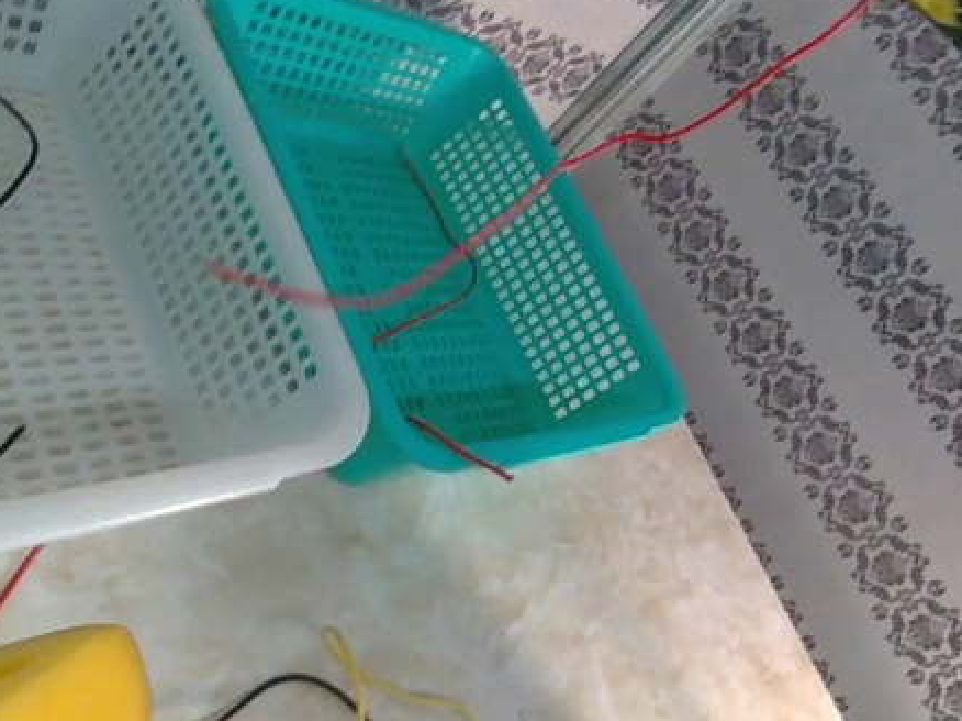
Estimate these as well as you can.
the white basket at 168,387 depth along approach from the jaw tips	33.0 centimeters.
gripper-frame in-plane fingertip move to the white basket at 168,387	21.5 centimeters to the left, then 14.0 centimeters down.
